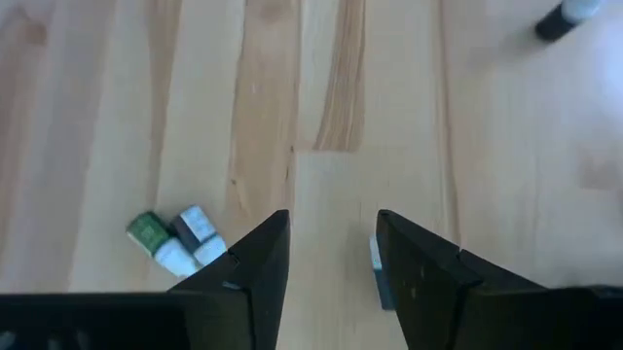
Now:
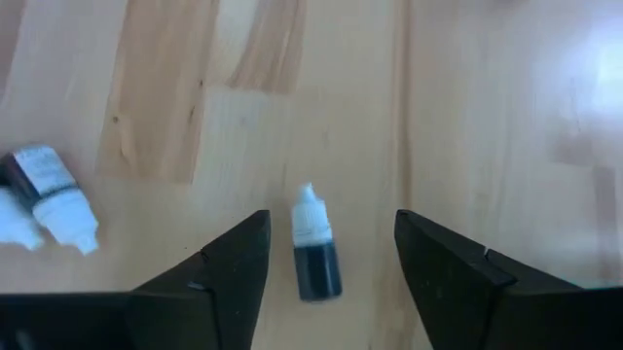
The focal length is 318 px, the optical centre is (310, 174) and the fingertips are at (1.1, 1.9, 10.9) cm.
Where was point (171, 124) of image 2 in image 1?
[273, 182]
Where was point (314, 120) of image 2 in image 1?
[379, 169]
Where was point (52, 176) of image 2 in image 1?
[204, 229]
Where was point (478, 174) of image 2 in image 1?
[515, 204]
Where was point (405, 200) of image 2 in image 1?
[455, 231]
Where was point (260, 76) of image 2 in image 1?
[335, 139]
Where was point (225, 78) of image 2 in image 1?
[309, 143]
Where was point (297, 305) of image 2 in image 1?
[377, 313]
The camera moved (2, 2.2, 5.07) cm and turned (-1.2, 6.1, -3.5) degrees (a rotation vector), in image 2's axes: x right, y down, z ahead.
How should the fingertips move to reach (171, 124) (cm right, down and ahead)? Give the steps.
In image 1: (273, 182)
Lens distortion: small
With the camera's turn undone = (273, 182) rotated by (1.2, -6.1, 3.5) degrees = (238, 172)
Shift in x = 238 - 171 = 67 px
Pixels from centre = 238 - 310 = -72 px
Depth = (focal length × move right - pixels from centre × move ahead) / shift = (318 × 2 - (-72) × 5.07) / 67 = (636 - (-365.04)) / 67 = 1001.04 / 67 = 14.9 cm
Right of the camera = (x - centre x) × depth / focal length = (171 - 310) × 14.9 / 318 = -6.5 cm
Down from the camera = (y - centre y) × depth / focal length = (124 - 174) × 14.9 / 318 = -2.3 cm
From the fingertips = (right, down, depth) - fingertips = (-6.5, -2.3, 14.9) - (1.1, 1.9, 10.9) = (-7.6, -4.2, 4.0) cm
Between the fingers? no
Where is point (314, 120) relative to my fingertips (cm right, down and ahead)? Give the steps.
In image 1: (379, 169)
Lens distortion: small
With the camera's turn undone = (379, 169) rotated by (1.2, -6.1, 3.5) degrees = (345, 166)
Shift in y = 166 - 120 = 46 px
Pixels from centre = 166 - 174 = -8 px
Depth = (focal length × move down - pixels from centre × move ahead) / shift = (318 × 2.2 - (-8) × 5.07) / 46 = (699.6 - (-40.56)) / 46 = 740.16 / 46 = 16.1 cm
Right of the camera = (x - centre x) × depth / focal length = (314 - 310) × 16.1 / 318 = 0.2 cm
Down from the camera = (y - centre y) × depth / focal length = (120 - 174) × 16.1 / 318 = -2.7 cm
From the fingertips = (right, down, depth) - fingertips = (0.2, -2.7, 16.1) - (1.1, 1.9, 10.9) = (-0.9, -4.6, 5.2) cm
Between the fingers? no
